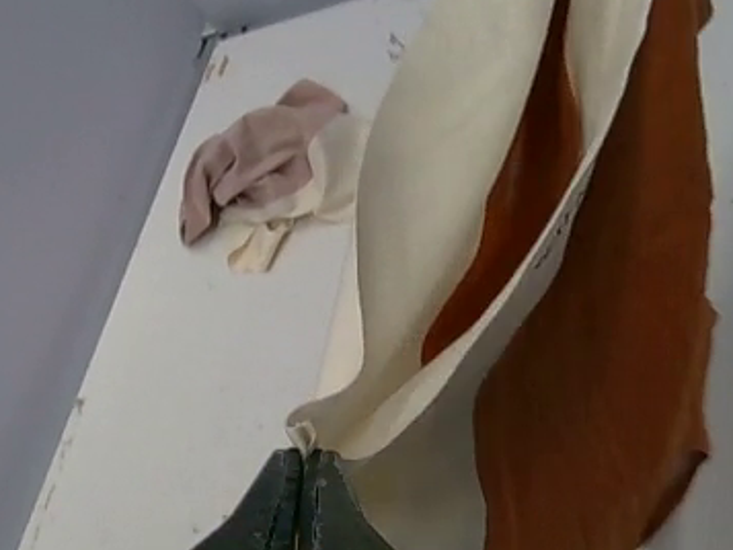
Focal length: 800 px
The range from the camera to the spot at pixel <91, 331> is 76 cm.
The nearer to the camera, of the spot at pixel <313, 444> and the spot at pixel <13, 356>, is the spot at pixel <313, 444>.
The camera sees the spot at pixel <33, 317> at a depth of 71 cm.
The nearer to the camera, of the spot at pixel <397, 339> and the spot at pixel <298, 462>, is the spot at pixel <298, 462>.
